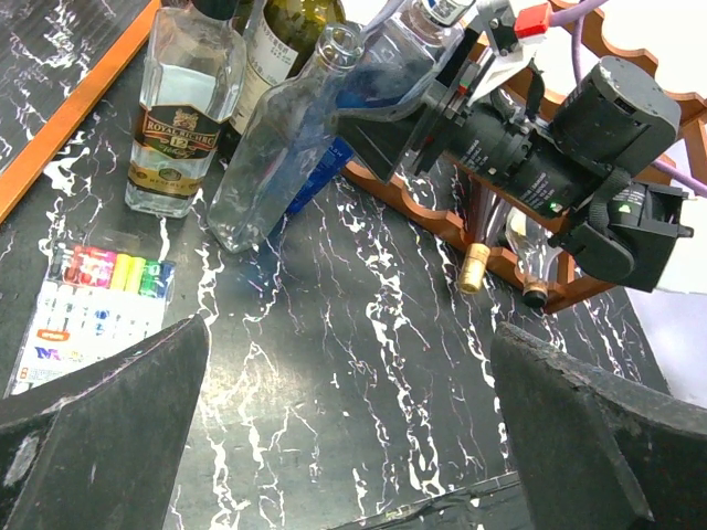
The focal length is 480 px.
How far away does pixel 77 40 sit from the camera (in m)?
0.515

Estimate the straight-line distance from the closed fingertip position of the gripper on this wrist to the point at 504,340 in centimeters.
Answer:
4.7

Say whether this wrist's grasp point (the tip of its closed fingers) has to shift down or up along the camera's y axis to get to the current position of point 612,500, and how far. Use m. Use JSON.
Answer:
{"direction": "down", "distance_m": 0.020}

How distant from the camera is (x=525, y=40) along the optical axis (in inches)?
11.39

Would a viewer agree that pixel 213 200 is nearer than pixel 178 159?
No

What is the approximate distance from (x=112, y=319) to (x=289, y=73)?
0.265 meters

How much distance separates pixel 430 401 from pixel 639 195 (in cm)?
30.0

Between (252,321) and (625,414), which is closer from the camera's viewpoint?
(625,414)

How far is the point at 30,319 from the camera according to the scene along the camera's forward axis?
375 mm

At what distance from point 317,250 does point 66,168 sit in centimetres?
26.3

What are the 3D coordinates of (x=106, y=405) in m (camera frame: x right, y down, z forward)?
(-0.046, 0.026, 0.088)

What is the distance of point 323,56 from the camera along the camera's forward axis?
317 mm

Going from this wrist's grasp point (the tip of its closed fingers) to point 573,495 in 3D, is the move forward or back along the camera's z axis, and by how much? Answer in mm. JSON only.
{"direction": "back", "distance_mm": 58}

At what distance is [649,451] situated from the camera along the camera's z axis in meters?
0.068

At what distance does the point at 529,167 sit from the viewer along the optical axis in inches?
14.10

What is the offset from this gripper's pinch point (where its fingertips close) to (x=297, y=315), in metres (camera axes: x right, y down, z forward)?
(-0.056, 0.034, 0.353)

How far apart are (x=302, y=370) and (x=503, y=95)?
30.9cm

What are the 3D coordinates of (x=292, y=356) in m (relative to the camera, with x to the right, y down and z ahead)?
(-0.062, 0.092, 0.480)

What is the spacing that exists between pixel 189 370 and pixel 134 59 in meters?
0.528

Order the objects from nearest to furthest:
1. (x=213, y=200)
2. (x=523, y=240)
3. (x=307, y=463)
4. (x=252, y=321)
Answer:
(x=307, y=463), (x=252, y=321), (x=213, y=200), (x=523, y=240)

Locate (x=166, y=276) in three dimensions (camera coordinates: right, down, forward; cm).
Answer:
(-17.3, 1.1, 44.1)

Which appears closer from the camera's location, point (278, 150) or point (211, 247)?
point (278, 150)

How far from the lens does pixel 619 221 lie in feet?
1.133

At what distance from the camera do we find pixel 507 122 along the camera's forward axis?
35.3 cm

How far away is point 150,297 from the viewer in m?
0.427

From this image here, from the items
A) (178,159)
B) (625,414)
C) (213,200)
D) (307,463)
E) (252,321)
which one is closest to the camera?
(625,414)

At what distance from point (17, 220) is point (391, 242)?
394 millimetres
